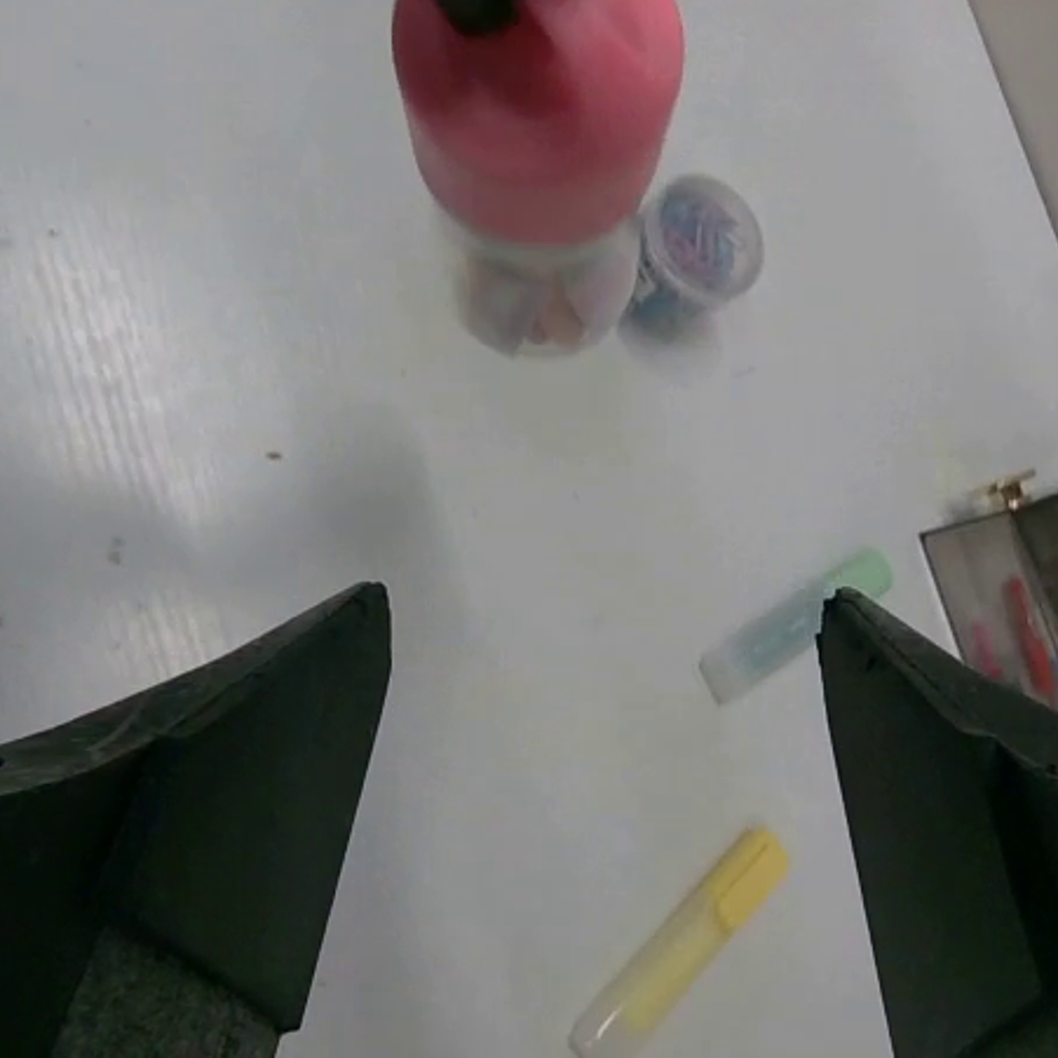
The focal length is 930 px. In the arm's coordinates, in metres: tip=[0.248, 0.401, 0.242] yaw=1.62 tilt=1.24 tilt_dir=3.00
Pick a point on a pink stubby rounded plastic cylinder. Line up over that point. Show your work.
Pink stubby rounded plastic cylinder: at (536, 118)
Going straight down, the gripper lands at: (324, 710)
Offset right in the picture ≈ -0.029 m (measured parallel to the ground, though from here the point appears right of the landing spot)
Offset up in the picture ≈ 0.056 m
Picture right, in the arm's axes = (cos(yaw), sin(yaw)) = (cos(1.62), sin(1.62)) = (-0.049, 0.999)
Picture up, in the arm's axes = (-sin(yaw), cos(yaw)) = (-0.999, -0.049)
Move = offset right × picture right + offset up × picture up = -0.029 × (-0.049, 0.999) + 0.056 × (-0.999, -0.049) = (-0.055, -0.032) m
Target = tip + move = (0.248, 0.401) + (-0.055, -0.032) = (0.193, 0.369) m
Distance to move = √((-0.055)² + (-0.032)²) = 0.064 m
Already lined up (within 0.02 m)? 0.064 ≥ 0.02, so no
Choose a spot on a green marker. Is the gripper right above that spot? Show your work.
Green marker: at (787, 629)
Going straight down, the gripper lands at: (324, 710)
Offset right in the picture ≈ 0.206 m
Offset up in the picture ≈ 0.047 m
Picture right, in the arm's axes = (cos(yaw), sin(yaw)) = (cos(1.62), sin(1.62)) = (-0.049, 0.999)
Picture up, in the arm's axes = (-sin(yaw), cos(yaw)) = (-0.999, -0.049)
Move = offset right × picture right + offset up × picture up = 0.206 × (-0.049, 0.999) + 0.047 × (-0.999, -0.049) = (-0.057, 0.203) m
Target = tip + move = (0.248, 0.401) + (-0.057, 0.203) = (0.191, 0.604) m
Distance to move = √((-0.057)² + 0.203²) = 0.211 m
Lined up (within 0.02 m)? 0.211 ≥ 0.02, so no
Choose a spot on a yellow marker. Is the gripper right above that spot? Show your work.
Yellow marker: at (676, 946)
Going straight down, the gripper lands at: (324, 710)
Offset right in the picture ≈ 0.147 m
Offset up in the picture ≈ -0.086 m
Picture right, in the arm's axes = (cos(yaw), sin(yaw)) = (cos(1.62), sin(1.62)) = (-0.049, 0.999)
Picture up, in the arm's axes = (-sin(yaw), cos(yaw)) = (-0.999, -0.049)
Move = offset right × picture right + offset up × picture up = 0.147 × (-0.049, 0.999) + (-0.086) × (-0.999, -0.049) = (0.079, 0.151) m
Target = tip + move = (0.248, 0.401) + (0.079, 0.151) = (0.327, 0.552) m
Distance to move = √(0.079² + 0.151²) = 0.170 m
Lined up (within 0.02 m)? 0.170 ≥ 0.02, so no
